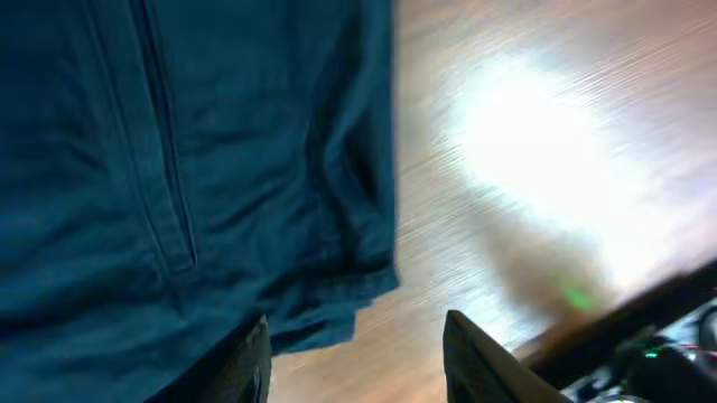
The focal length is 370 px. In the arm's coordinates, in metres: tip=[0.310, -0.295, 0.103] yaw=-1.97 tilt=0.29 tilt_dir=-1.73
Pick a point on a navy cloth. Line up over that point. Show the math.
Navy cloth: at (197, 216)
Going straight down, the gripper lands at: (299, 186)
Error right in the picture ≈ -0.054 m
Error up in the picture ≈ -0.012 m
Picture right, in the arm's axes = (cos(yaw), sin(yaw)) = (cos(-1.97), sin(-1.97)) = (-0.389, -0.921)
Picture up, in the arm's axes = (-sin(yaw), cos(yaw)) = (0.921, -0.389)
Move = error right × picture right + error up × picture up = -0.054 × (-0.389, -0.921) + (-0.012) × (0.921, -0.389) = (0.010, 0.054) m
New position = tip + move = (0.310, -0.295) + (0.010, 0.054) = (0.320, -0.241) m
Length of the move = √(0.010² + 0.054²) = 0.055 m
Lined up already (within 0.02 m)? 0.055 ≥ 0.02, so no
